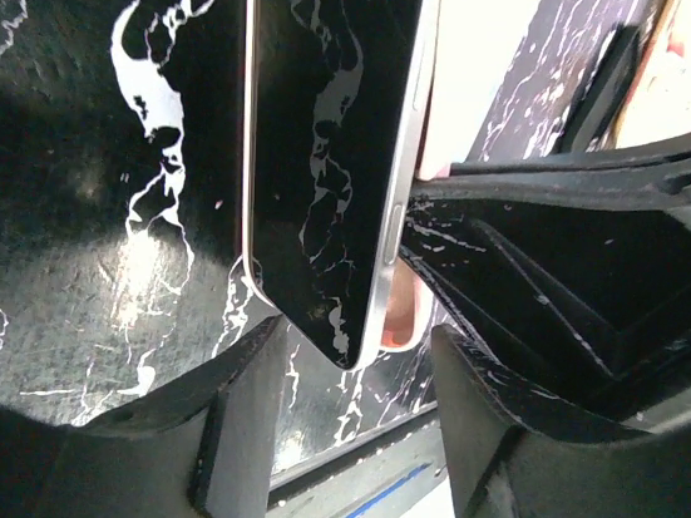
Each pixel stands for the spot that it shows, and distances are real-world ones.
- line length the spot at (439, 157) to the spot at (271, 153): 57 millimetres
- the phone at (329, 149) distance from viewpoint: 130 millimetres
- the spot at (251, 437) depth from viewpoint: 98 millimetres
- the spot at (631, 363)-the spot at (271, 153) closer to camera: the spot at (631, 363)
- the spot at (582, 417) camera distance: 75 millimetres
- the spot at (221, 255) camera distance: 183 millimetres
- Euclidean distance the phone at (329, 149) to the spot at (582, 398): 87 millimetres
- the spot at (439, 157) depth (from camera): 122 millimetres
